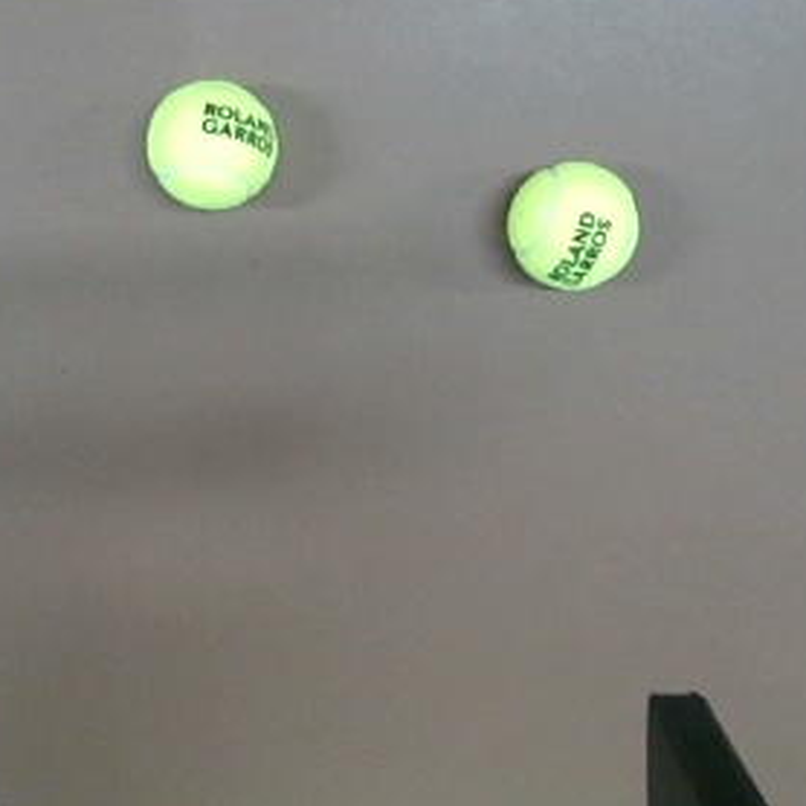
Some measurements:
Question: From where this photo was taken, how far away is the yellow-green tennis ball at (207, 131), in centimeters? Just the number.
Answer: 57

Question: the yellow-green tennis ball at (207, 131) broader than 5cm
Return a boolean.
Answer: true

